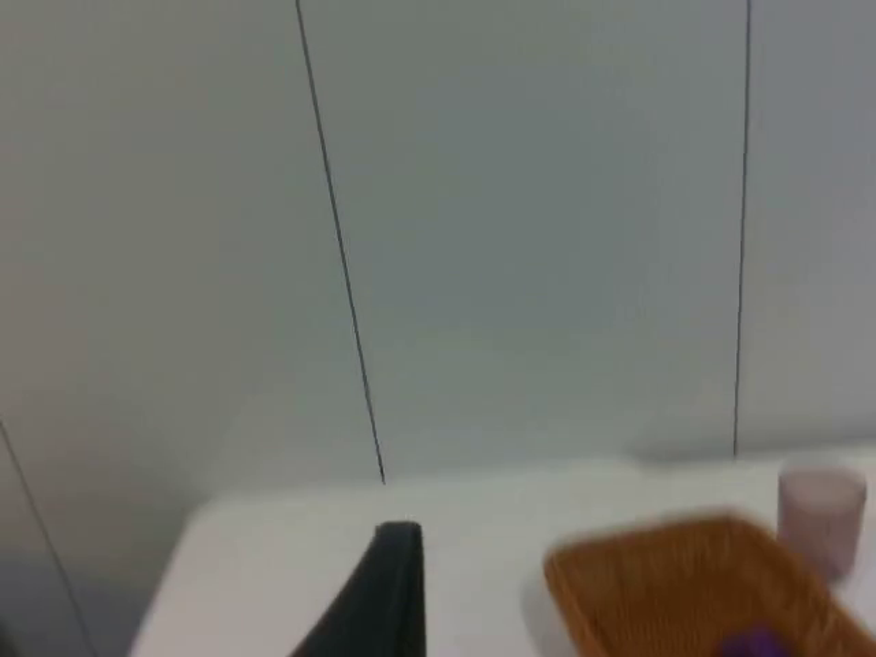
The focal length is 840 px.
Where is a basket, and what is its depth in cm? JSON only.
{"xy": [671, 589], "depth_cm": 74.7}
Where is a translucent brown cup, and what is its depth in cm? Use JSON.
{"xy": [823, 500], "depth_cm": 74.4}
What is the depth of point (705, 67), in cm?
77.9
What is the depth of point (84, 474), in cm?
92.6
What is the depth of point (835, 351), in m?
0.913
